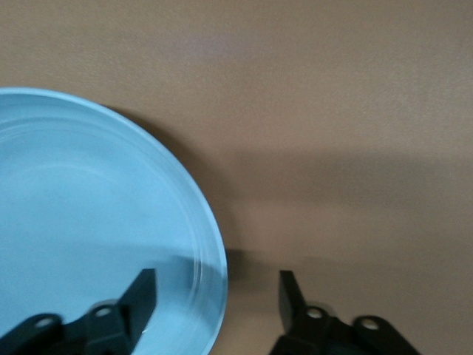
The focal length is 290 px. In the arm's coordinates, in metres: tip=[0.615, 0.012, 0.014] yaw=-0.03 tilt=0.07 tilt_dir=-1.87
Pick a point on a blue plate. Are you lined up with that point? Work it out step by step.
Blue plate: at (88, 222)
Spot straight below the gripper: (219, 282)
Gap right in the picture ≈ -0.078 m
Gap up in the picture ≈ 0.034 m
Picture right, in the arm's axes = (cos(yaw), sin(yaw)) = (cos(-0.03), sin(-0.03)) = (1.000, -0.030)
Picture up, in the arm's axes = (-sin(yaw), cos(yaw)) = (0.030, 1.000)
Move = gap right × picture right + gap up × picture up = -0.078 × (1.000, -0.030) + 0.034 × (0.030, 1.000) = (-0.077, 0.036) m
Goal = tip + move = (0.615, 0.012) + (-0.077, 0.036) = (0.538, 0.048) m
Distance to move = √((-0.077)² + 0.036²) = 0.085 m
Lined up (within 0.02 m)? 0.085 ≥ 0.02, so no
